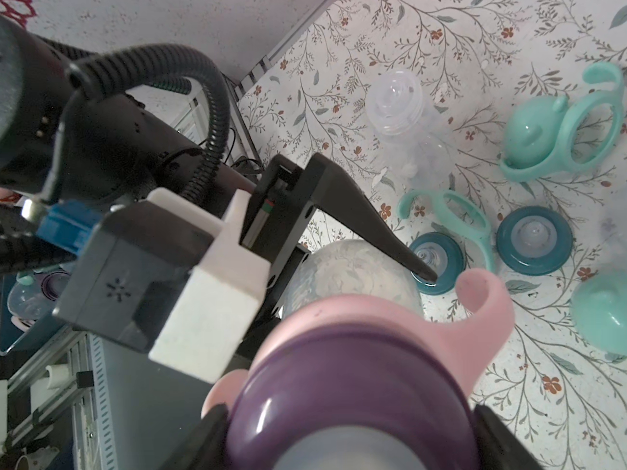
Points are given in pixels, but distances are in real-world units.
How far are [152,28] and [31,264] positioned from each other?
606 mm

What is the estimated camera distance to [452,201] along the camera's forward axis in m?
0.370

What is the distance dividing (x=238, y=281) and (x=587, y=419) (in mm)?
346

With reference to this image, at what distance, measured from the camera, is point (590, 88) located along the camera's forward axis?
0.313 meters

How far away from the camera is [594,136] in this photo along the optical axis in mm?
302

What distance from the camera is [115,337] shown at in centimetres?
9.1

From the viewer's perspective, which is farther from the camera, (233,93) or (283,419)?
(233,93)

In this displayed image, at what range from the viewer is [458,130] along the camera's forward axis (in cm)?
38.3

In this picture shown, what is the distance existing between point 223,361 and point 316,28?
587mm

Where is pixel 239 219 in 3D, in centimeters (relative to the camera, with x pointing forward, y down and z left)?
(12.8, -0.6, 2.7)

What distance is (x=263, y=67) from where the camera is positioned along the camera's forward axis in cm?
63.9

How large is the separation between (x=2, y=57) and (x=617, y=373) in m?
0.430

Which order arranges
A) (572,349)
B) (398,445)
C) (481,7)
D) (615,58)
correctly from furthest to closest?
1. (481,7)
2. (615,58)
3. (572,349)
4. (398,445)

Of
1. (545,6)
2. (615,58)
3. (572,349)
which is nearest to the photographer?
(572,349)

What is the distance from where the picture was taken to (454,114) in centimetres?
39.0

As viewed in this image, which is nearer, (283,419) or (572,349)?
(283,419)

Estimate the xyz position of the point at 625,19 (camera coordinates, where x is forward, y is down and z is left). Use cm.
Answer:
(30.8, -21.3, -33.0)

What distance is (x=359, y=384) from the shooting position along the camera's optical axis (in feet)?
0.228

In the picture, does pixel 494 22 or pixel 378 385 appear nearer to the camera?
pixel 378 385

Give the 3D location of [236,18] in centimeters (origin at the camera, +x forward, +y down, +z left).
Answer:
(61.7, -36.8, 13.5)

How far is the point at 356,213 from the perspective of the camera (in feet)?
0.549

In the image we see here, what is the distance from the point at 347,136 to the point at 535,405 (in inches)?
14.93

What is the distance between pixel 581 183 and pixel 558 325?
0.137 metres
